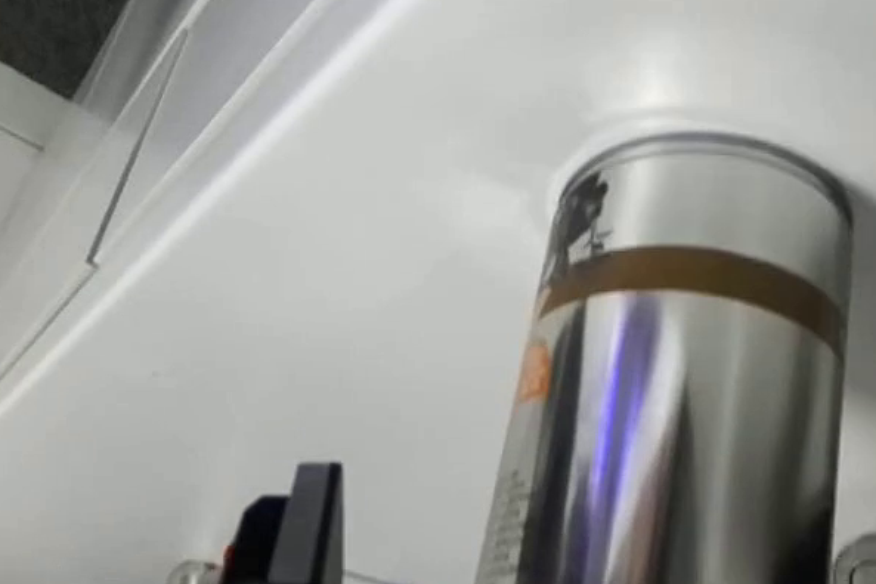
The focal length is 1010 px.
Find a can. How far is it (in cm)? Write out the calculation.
Location: (681, 463)
Endpoints: (519, 377), (839, 440)
Apparent size = sqrt((839 - 519)**2 + (440 - 377)**2) = 326 px
Actual size ~ 6.9 cm
Depth = focal length * actual size / apparent size = 1010 * 6.9 / 326 = 21.4 cm
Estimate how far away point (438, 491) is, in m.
0.51
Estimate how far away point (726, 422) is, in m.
0.20
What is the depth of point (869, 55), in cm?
20.2
